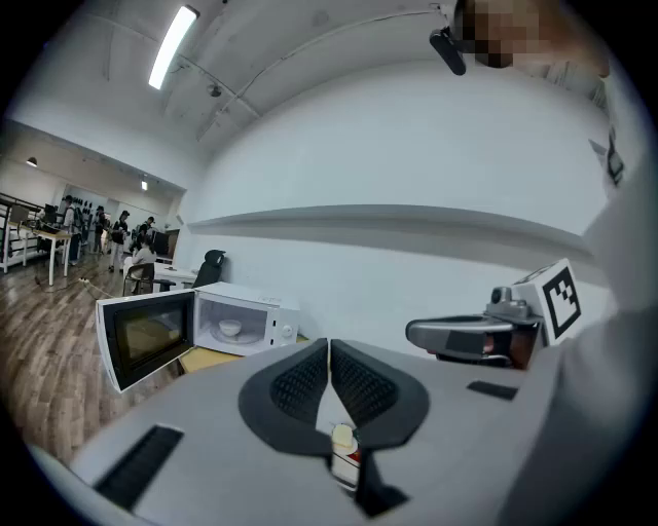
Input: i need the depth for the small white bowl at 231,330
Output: Roughly 58.7 centimetres
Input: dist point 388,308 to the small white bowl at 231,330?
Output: Roughly 72.1 centimetres
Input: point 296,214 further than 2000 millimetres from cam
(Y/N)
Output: N
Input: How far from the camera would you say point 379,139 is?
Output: Roughly 69.8 centimetres
